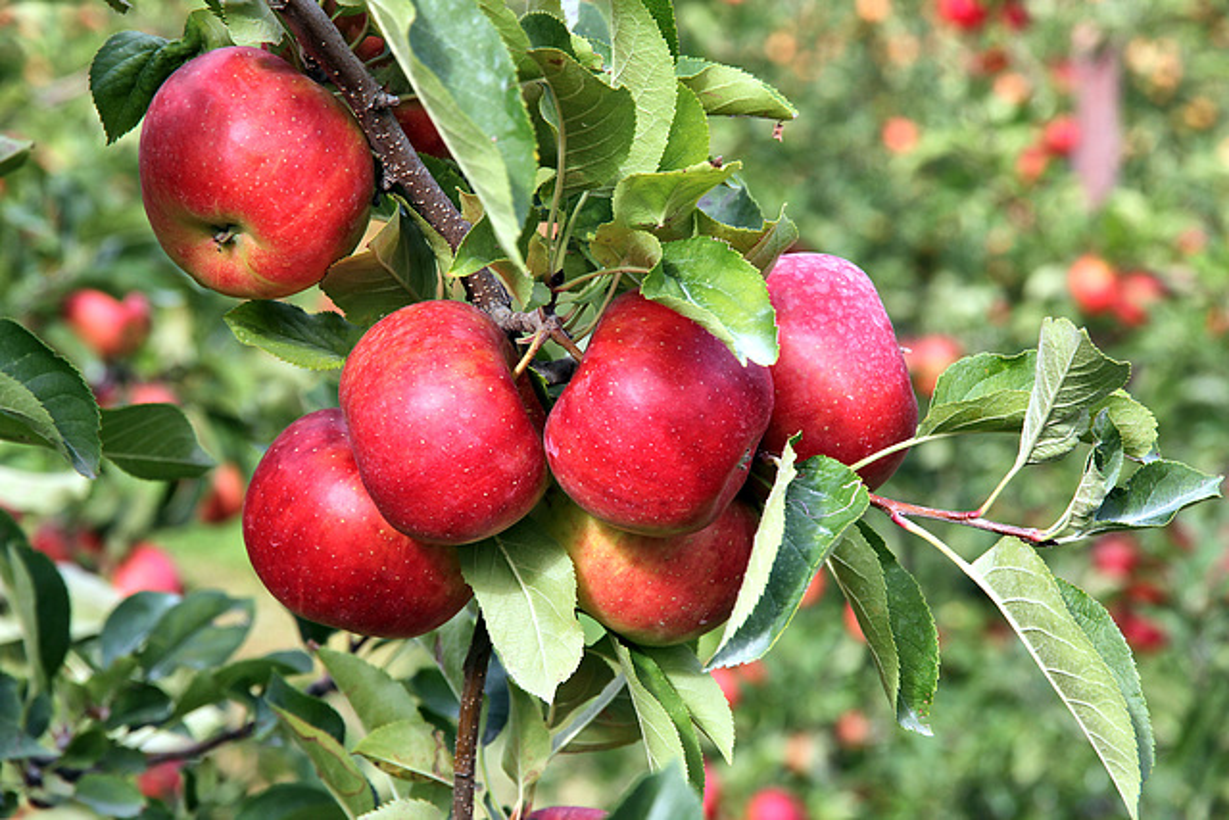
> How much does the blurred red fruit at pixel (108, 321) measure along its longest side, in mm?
69 millimeters
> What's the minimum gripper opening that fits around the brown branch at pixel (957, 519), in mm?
4 millimeters
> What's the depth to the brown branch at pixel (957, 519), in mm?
600 millimeters
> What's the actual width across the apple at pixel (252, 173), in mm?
76 millimeters
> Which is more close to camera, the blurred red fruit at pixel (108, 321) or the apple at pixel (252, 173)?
The apple
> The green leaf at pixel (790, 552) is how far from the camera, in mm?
538 millimeters
